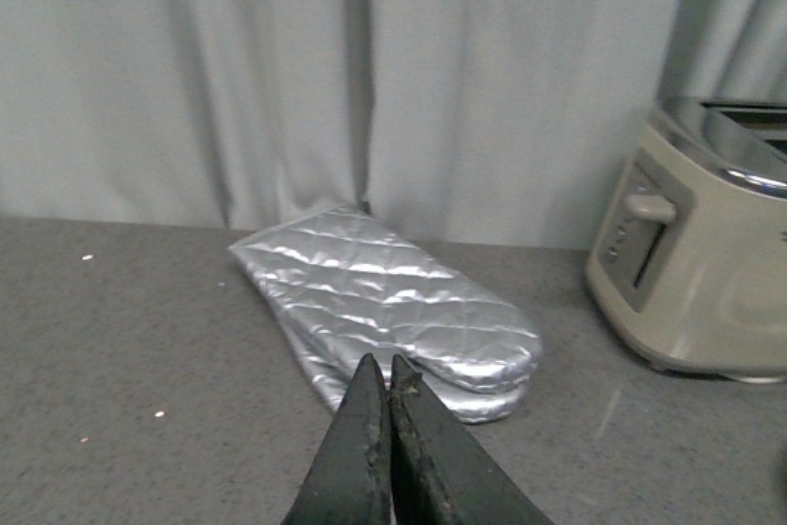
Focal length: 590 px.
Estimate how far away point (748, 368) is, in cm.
46.5
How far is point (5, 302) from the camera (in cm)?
52.6
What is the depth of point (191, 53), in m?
0.544
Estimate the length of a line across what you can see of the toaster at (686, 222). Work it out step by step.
Real span ≈ 22.3 cm
Edges: (686, 98), (686, 370)
Span in pixels = 370 - 98 = 272 px
